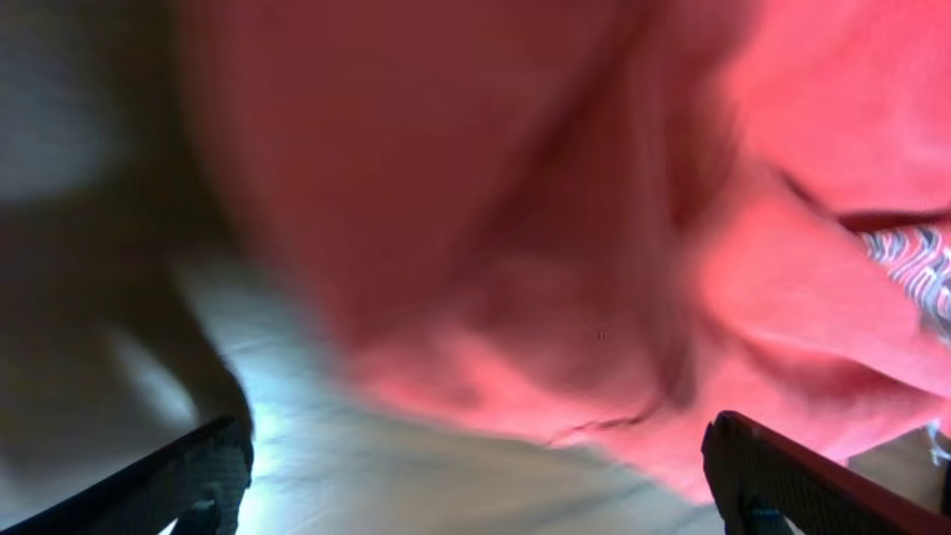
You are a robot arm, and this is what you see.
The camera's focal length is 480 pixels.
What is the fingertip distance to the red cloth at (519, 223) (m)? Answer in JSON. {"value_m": 0.047}
